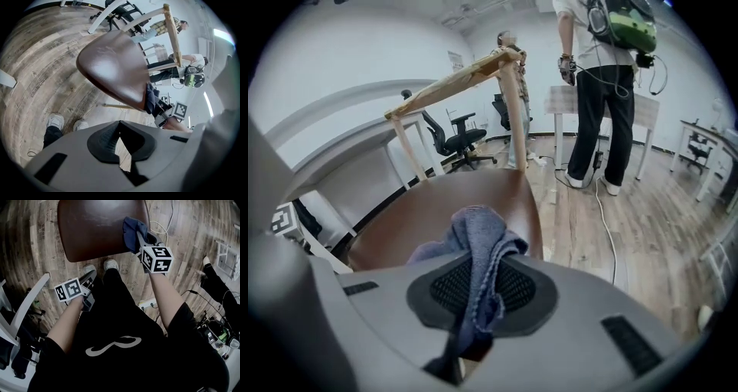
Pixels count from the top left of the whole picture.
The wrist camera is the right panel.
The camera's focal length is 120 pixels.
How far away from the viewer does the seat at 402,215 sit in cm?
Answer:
22.4
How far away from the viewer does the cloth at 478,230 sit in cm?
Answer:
9.2
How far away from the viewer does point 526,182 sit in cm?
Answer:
23.3
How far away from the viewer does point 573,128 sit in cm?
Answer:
201.3
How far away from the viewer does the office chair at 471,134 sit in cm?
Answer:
106.6
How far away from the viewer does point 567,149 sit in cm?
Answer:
143.3
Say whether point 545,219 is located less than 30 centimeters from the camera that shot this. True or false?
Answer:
false
